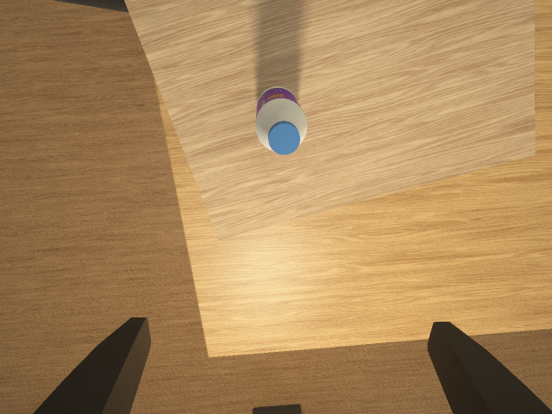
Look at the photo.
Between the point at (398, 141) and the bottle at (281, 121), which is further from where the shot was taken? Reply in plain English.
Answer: The point at (398, 141) sits farther back.
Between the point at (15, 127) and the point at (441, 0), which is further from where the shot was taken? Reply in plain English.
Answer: The point at (15, 127) sits farther back.
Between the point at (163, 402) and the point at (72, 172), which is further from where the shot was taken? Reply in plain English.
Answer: The point at (163, 402) sits farther back.
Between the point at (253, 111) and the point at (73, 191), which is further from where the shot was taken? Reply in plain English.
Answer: The point at (73, 191) sits farther back.
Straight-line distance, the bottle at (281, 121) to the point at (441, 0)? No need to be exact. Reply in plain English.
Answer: Best guess: 0.29 m.
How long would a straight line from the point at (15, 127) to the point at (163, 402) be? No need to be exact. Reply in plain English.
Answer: ~1.32 m
